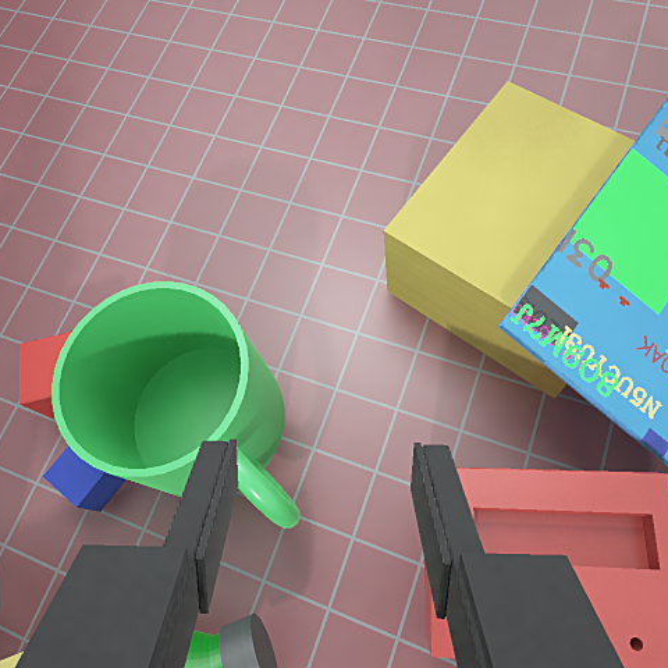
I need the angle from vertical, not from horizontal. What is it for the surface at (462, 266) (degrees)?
Approximately 90 degrees

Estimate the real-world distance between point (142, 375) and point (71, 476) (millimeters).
Approximately 58 mm

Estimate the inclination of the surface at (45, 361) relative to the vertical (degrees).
Approximately 90 degrees

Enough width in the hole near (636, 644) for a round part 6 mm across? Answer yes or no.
No

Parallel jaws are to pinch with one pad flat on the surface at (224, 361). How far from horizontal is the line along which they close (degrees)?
Approximately 90 degrees

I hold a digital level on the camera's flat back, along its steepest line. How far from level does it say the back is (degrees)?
Approximately 22 degrees

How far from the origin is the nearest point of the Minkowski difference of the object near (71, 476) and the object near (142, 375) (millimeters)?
Approximately 5 mm

